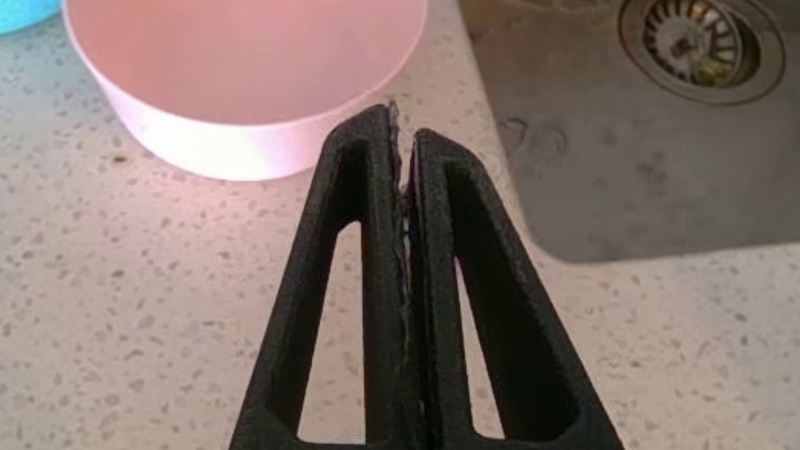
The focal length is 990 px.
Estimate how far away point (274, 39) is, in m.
0.37
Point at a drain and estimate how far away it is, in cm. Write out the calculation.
Location: (698, 35)
Edges: (618, 27), (784, 57)
Size in the image = sqrt((784 - 618)**2 + (57 - 27)**2) = 169 px
True size ~ 12.1 cm
Distance from the camera = focal length * true size / size in the image = 990 * 12.1 / 169 = 70.9 cm
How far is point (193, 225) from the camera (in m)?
0.34
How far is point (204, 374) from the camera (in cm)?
30.4
